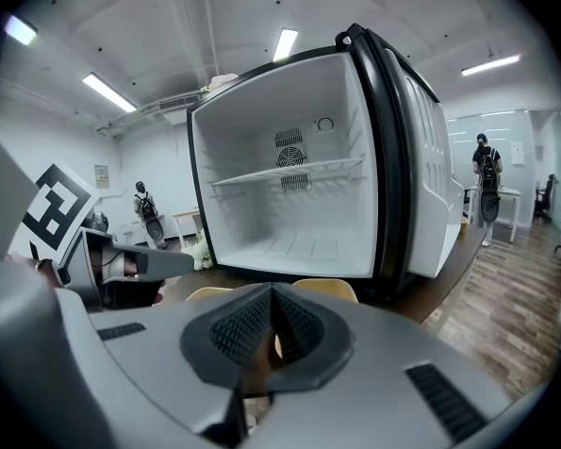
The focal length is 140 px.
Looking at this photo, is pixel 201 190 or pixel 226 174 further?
pixel 226 174

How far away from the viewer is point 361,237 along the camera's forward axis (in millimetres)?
298

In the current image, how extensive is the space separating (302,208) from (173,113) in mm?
3663

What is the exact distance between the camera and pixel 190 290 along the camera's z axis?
0.339 meters

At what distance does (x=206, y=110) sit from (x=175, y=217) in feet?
9.126

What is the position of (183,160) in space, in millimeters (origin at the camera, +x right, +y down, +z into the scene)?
(-2362, -1523, 2836)

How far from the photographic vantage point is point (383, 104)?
13.3 cm

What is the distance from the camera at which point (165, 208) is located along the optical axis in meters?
2.985

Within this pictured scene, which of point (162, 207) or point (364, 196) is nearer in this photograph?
point (364, 196)

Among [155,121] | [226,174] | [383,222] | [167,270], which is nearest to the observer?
[167,270]

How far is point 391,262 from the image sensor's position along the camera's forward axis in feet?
0.639

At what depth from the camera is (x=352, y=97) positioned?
0.189 meters

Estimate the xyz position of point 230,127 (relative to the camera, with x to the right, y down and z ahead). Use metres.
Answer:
(-0.154, -0.299, 0.370)

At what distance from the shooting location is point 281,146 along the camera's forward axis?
0.428m

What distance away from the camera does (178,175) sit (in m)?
2.891

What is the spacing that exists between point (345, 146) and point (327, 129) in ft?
0.250

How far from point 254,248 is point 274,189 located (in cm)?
21.4

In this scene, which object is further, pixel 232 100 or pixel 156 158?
pixel 156 158

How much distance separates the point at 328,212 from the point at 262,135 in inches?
13.63

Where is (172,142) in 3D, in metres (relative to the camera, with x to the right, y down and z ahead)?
(-2.687, -1.989, 2.655)

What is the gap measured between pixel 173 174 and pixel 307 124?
378.6 cm

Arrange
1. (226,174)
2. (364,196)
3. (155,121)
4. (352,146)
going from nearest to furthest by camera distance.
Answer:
(364,196) → (352,146) → (226,174) → (155,121)

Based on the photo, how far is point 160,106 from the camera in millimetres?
1789
